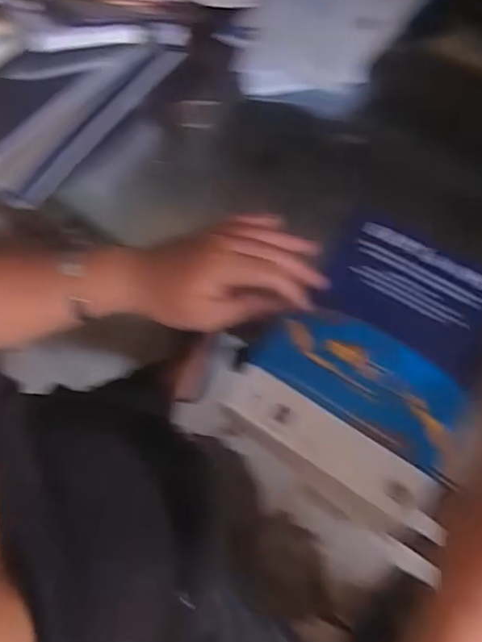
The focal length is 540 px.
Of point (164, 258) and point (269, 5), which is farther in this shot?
point (269, 5)

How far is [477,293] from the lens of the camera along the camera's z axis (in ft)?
1.533

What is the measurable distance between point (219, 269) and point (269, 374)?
93 mm

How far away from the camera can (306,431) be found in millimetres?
419

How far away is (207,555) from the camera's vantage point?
0.562 metres

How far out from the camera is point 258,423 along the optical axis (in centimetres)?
42.3

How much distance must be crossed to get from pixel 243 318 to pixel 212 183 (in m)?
0.257

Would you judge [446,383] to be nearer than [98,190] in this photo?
Yes

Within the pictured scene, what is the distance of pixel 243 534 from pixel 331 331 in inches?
33.66

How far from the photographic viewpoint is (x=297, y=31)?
2.103ft

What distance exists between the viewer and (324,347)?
0.448m

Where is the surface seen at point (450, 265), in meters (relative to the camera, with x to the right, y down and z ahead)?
(0.184, -0.051, 0.480)

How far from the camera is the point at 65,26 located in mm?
520

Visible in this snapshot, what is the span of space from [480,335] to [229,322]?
204 mm

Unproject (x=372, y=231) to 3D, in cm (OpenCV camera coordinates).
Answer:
(12.1, -8.5, 49.3)

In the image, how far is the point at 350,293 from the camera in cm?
46.9

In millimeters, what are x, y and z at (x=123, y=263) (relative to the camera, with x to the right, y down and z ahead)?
(-99, -50, 441)

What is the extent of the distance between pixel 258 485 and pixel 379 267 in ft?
2.710

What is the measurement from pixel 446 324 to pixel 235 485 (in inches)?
33.69

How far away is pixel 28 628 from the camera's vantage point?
22.4cm

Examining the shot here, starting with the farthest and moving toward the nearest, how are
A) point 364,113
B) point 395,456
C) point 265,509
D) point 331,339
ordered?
point 265,509 → point 364,113 → point 331,339 → point 395,456

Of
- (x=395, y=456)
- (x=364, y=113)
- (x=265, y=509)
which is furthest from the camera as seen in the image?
(x=265, y=509)

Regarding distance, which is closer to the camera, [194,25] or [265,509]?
[194,25]
